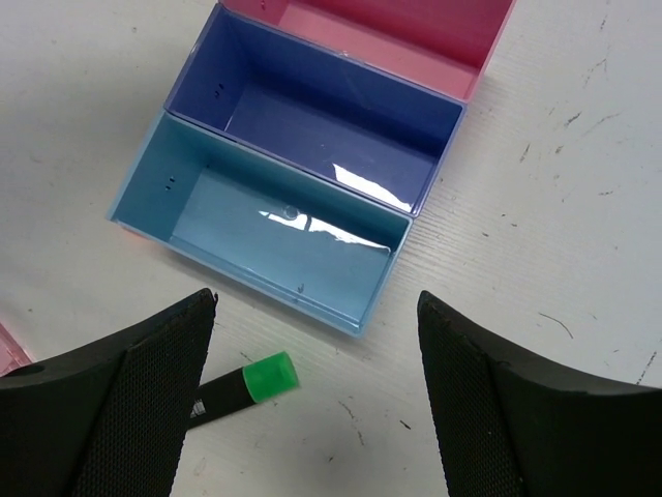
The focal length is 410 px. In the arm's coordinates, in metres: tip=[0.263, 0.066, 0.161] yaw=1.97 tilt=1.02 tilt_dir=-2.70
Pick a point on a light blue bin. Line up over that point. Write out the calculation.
Light blue bin: at (269, 234)
Where the gripper would land: (336, 304)
Gap right in the picture ≈ -0.050 m
Gap up in the picture ≈ 0.051 m
Picture right, in the arm's axes = (cos(yaw), sin(yaw)) = (cos(1.97), sin(1.97)) = (-0.389, 0.921)
Picture up, in the arm's axes = (-sin(yaw), cos(yaw)) = (-0.921, -0.389)
Move = gap right × picture right + gap up × picture up = -0.050 × (-0.389, 0.921) + 0.051 × (-0.921, -0.389) = (-0.028, -0.066) m
New position = tip + move = (0.263, 0.066) + (-0.028, -0.066) = (0.235, 0.000) m
Length of the move = √((-0.028)² + (-0.066)²) = 0.072 m
Already lined up (within 0.02 m)? 0.072 ≥ 0.02, so no
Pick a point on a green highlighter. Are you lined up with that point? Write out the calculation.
Green highlighter: at (243, 388)
Where the gripper would land: (336, 304)
Gap right in the picture ≈ -0.064 m
Gap up in the picture ≈ -0.059 m
Picture right, in the arm's axes = (cos(yaw), sin(yaw)) = (cos(1.97), sin(1.97)) = (-0.389, 0.921)
Picture up, in the arm's axes = (-sin(yaw), cos(yaw)) = (-0.921, -0.389)
Move = gap right × picture right + gap up × picture up = -0.064 × (-0.389, 0.921) + (-0.059) × (-0.921, -0.389) = (0.079, -0.036) m
New position = tip + move = (0.263, 0.066) + (0.079, -0.036) = (0.342, 0.030) m
Length of the move = √(0.079² + (-0.036)²) = 0.087 m
Lined up (within 0.02 m)? 0.087 ≥ 0.02, so no
